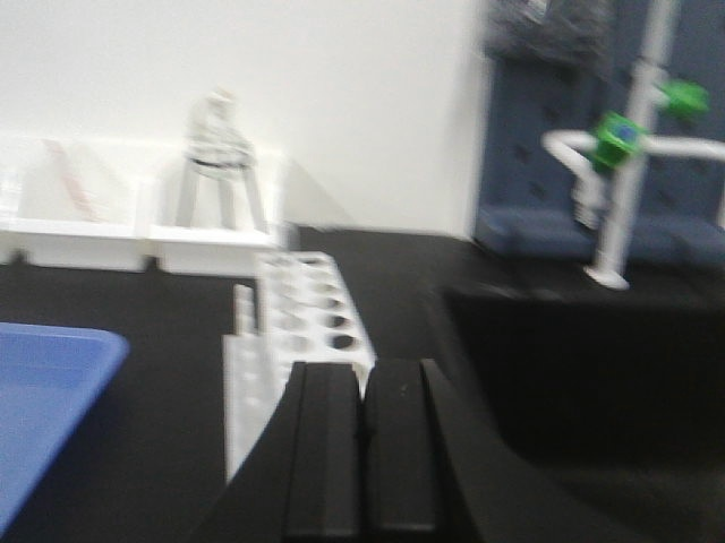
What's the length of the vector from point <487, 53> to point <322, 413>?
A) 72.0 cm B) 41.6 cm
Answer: A
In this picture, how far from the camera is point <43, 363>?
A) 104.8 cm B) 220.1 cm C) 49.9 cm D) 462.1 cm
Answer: C
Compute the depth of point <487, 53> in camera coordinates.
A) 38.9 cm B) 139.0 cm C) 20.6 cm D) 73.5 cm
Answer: D
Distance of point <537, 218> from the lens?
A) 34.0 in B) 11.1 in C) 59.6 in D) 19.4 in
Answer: A
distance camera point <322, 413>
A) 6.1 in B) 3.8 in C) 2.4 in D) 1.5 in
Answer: B
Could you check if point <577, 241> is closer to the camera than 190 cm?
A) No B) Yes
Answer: B
